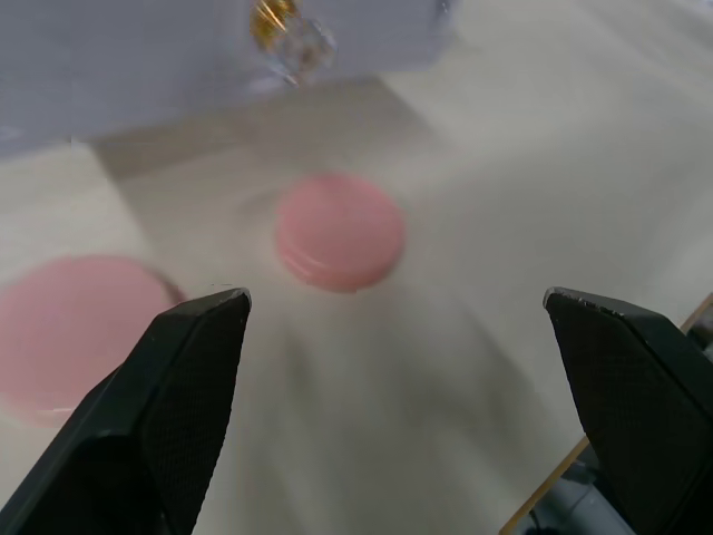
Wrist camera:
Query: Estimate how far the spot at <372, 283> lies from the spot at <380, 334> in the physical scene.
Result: 2.2cm
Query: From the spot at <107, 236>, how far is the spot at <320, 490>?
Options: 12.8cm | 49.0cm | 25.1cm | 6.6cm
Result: 12.8cm
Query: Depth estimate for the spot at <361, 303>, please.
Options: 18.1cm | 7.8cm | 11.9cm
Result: 18.1cm
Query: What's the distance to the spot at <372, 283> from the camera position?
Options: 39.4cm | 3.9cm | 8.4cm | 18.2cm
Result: 18.2cm
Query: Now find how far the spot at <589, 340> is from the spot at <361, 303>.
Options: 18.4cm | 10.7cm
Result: 10.7cm
